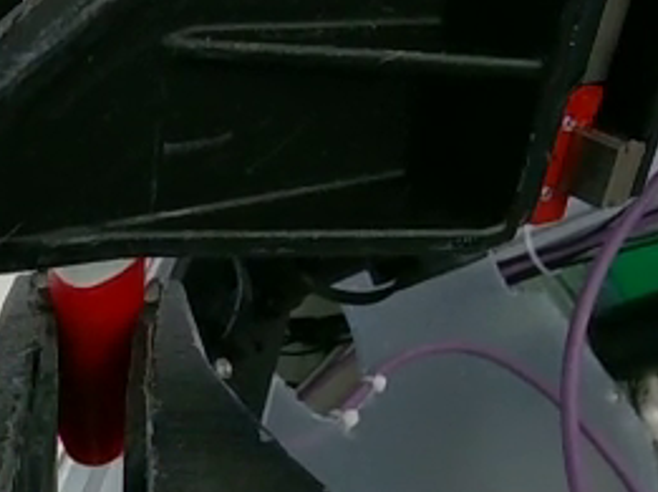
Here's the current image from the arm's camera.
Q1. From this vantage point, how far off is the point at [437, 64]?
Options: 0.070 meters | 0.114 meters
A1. 0.114 meters

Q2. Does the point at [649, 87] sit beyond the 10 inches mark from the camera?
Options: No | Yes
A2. No

